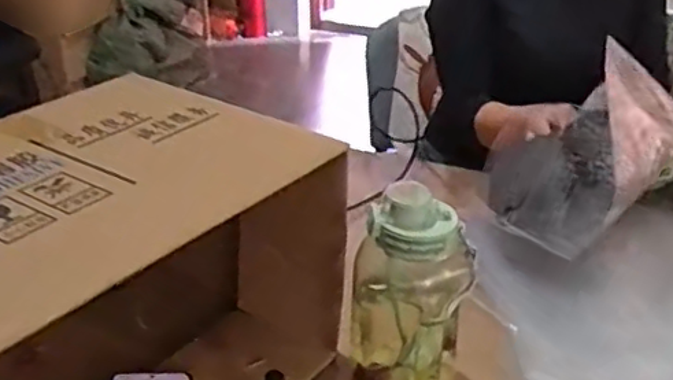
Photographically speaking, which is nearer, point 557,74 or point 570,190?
point 570,190

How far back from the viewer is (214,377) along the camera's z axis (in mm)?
792

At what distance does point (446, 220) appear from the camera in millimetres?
688

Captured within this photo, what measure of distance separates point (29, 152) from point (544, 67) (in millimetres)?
884

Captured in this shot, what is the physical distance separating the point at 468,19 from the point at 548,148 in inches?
15.59

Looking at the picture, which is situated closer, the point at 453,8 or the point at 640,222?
the point at 640,222

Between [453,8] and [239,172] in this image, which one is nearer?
[239,172]

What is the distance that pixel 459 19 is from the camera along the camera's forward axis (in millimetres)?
1283

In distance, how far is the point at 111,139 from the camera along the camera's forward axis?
2.273 feet

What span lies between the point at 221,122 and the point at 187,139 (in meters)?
0.051

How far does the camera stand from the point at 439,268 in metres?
0.700

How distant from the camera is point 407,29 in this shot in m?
1.690

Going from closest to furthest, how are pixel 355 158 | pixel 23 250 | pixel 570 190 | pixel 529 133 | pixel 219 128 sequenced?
pixel 23 250
pixel 219 128
pixel 570 190
pixel 529 133
pixel 355 158

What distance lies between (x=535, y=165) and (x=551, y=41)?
38.1cm

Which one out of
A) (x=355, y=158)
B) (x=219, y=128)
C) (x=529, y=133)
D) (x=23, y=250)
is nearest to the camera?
(x=23, y=250)

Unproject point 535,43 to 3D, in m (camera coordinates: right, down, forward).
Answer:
(0.321, -0.235, 1.274)

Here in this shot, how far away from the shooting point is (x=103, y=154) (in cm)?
68.3

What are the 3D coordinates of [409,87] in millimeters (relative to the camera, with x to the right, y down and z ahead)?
(156, -219, 1685)

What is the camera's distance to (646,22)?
128.1 cm

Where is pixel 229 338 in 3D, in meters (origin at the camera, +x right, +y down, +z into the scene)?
(-0.113, 0.156, 0.811)

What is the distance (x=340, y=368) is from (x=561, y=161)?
0.357 m

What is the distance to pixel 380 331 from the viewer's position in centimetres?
80.0

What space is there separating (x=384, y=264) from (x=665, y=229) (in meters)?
0.501
